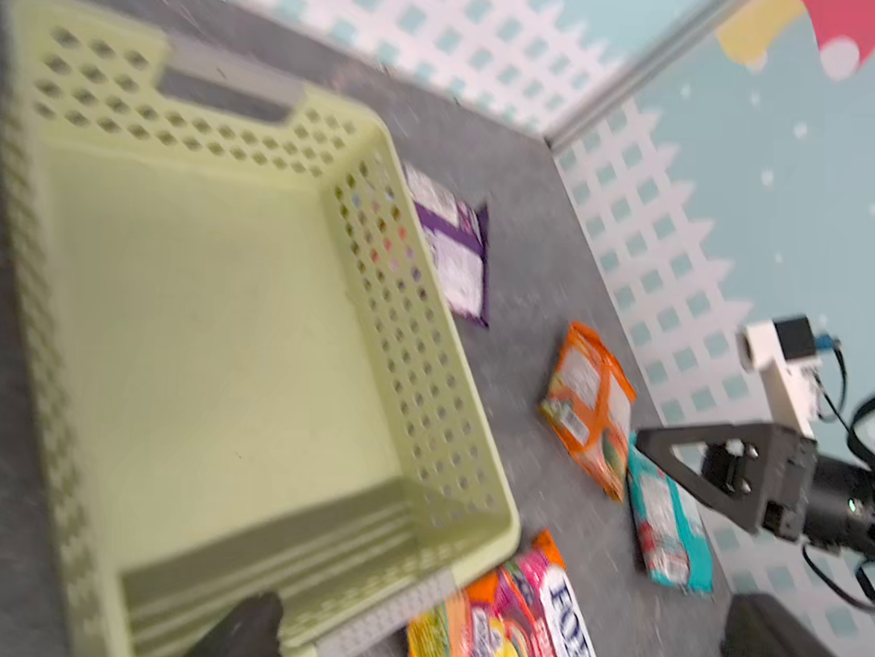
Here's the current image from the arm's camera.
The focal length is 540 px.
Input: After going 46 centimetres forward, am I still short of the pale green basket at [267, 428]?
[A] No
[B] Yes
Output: [A] No
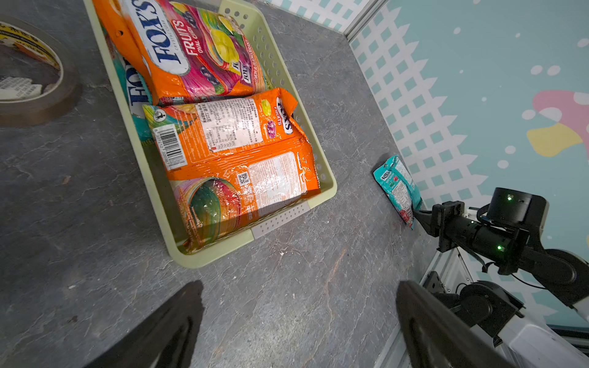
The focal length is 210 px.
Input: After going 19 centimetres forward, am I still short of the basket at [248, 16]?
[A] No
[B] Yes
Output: [B] Yes
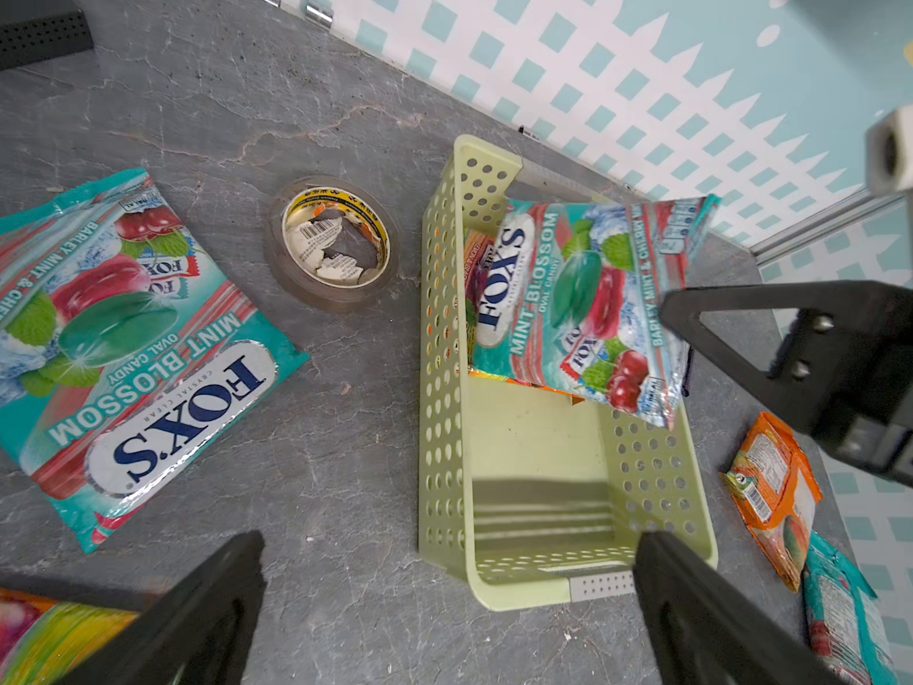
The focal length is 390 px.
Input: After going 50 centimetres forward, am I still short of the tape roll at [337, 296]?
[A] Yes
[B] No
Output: [B] No
